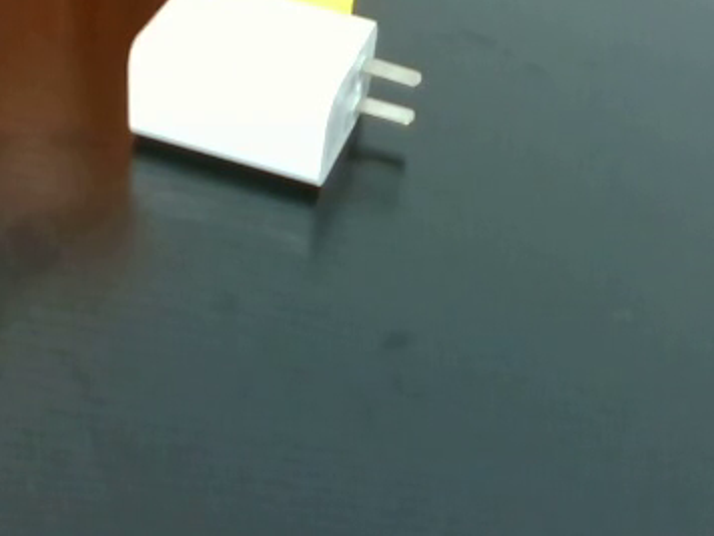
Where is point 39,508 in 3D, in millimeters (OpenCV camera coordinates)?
(-61, 46, 241)

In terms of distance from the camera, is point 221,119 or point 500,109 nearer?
point 221,119

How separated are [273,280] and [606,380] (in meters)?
0.084

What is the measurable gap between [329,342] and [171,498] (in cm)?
5.6

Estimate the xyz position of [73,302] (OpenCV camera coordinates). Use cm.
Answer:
(-6.4, 0.8, 28.2)

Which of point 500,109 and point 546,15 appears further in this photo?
point 546,15

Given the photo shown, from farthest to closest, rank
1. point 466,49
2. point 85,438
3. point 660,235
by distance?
point 466,49 > point 660,235 > point 85,438

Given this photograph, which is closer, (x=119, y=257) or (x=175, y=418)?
(x=175, y=418)

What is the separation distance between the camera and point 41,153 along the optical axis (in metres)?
0.319

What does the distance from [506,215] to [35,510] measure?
0.148 metres

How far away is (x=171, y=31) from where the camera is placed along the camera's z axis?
1.051 ft

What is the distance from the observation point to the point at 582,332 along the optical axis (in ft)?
0.979

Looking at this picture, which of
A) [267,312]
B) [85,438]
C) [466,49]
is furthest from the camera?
[466,49]

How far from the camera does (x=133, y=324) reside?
280 millimetres

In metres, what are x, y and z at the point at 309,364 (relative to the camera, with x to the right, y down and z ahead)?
(-0.011, 0.022, 0.278)

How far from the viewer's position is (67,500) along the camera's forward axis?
0.798 feet

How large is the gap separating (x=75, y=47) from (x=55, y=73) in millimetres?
14

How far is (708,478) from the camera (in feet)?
0.888

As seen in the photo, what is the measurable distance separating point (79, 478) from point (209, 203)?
3.55 inches

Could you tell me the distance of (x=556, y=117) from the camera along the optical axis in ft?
1.207

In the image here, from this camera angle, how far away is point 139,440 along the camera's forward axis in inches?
10.08

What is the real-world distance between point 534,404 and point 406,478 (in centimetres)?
3.9

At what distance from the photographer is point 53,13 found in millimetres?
368
